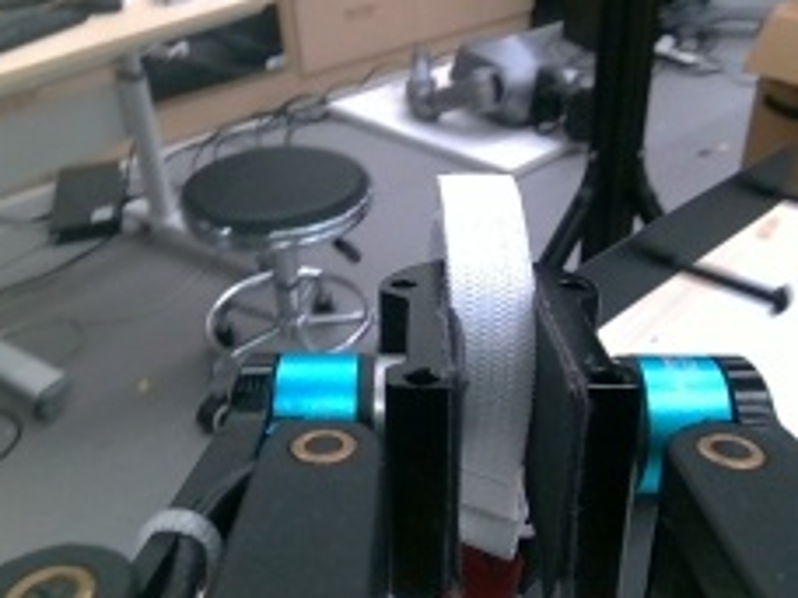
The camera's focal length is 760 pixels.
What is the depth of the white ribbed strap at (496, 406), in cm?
10.7
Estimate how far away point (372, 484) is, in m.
0.065
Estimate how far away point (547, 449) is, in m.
0.088
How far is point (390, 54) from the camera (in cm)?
308.8
